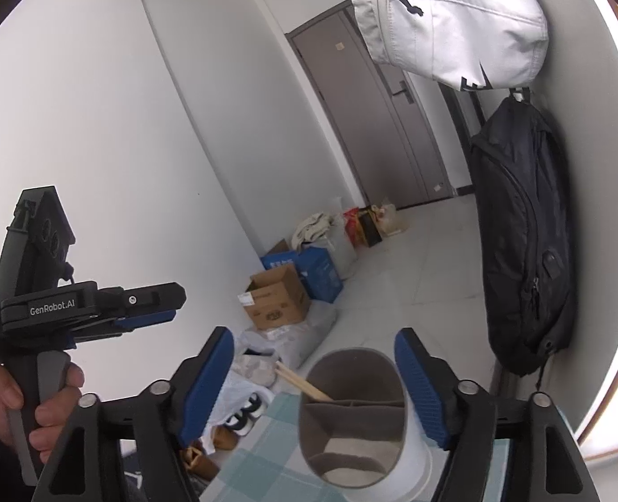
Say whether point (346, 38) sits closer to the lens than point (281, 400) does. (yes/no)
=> No.
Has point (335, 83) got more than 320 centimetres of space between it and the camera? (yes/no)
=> No.
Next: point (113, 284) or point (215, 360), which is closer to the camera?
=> Point (215, 360).
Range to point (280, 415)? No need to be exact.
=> Approximately 40 centimetres.
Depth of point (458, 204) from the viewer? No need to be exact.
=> Approximately 195 centimetres.
